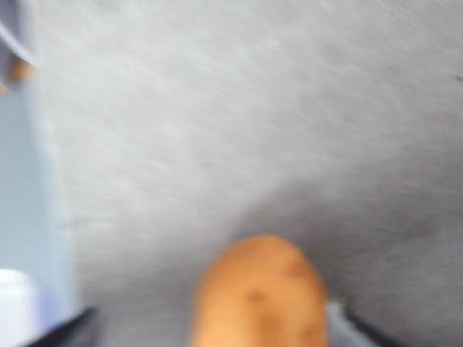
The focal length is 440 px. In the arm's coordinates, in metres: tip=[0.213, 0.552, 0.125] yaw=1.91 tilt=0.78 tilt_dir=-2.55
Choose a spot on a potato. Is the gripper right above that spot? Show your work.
Potato: pixel (264, 344)
Going straight down, the gripper lands at: (241, 333)
Gap right in the image ≈ 0.008 m
Gap up in the image ≈ -0.004 m
Image right, in the arm's axes = (cos(yaw), sin(yaw)) = (cos(1.91), sin(1.91)) = (-0.333, 0.943)
Image up, in the arm's axes = (-sin(yaw), cos(yaw)) = (-0.943, -0.333)
Move = gap right × image right + gap up × image up = 0.008 × (-0.333, 0.943) + (-0.004) × (-0.943, -0.333) = (0.001, 0.009) m
New position = tip + move = (0.213, 0.552) + (0.001, 0.009) = (0.214, 0.561) m
Distance to move = √(0.001² + 0.009²) = 0.009 m
Lined up (within 0.02 m)? 0.009 < 0.02, so yes
